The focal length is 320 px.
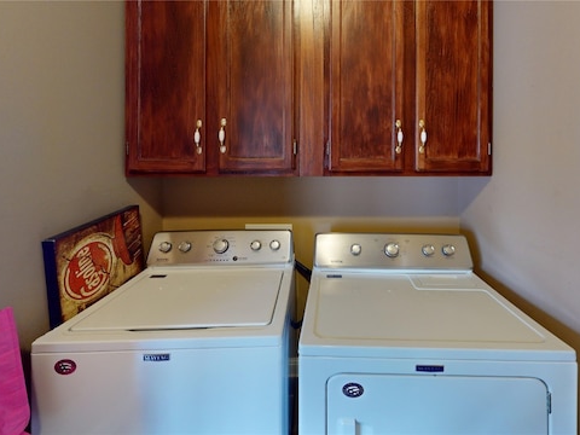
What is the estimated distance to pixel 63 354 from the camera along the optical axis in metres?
0.91

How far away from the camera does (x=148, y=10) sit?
1.45 metres

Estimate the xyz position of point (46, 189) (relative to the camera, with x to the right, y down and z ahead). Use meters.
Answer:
(-0.76, -0.09, 1.10)

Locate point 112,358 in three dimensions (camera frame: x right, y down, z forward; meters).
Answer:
(-0.46, 0.37, 0.91)

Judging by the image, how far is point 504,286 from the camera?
128 cm

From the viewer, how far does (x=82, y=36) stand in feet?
4.10

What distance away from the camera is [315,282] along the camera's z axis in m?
1.37

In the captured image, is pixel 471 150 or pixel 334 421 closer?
pixel 334 421

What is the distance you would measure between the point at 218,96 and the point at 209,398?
1.15m

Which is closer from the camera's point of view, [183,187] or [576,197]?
[576,197]

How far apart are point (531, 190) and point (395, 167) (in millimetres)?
519

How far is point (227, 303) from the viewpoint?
1.13 meters

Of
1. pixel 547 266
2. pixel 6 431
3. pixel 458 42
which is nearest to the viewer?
pixel 6 431

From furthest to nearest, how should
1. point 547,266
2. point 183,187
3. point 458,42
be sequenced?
point 183,187
point 458,42
point 547,266

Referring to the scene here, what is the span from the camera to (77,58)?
122cm

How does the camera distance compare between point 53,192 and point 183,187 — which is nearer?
point 53,192

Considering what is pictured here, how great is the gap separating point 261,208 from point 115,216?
70 cm

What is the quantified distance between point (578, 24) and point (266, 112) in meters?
1.10

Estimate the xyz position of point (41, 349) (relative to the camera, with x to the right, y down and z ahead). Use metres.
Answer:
(-0.65, 0.35, 0.92)

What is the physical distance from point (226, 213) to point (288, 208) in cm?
35

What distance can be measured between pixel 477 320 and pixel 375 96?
38.0 inches

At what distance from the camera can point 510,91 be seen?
46.9 inches

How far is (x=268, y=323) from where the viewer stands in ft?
3.17
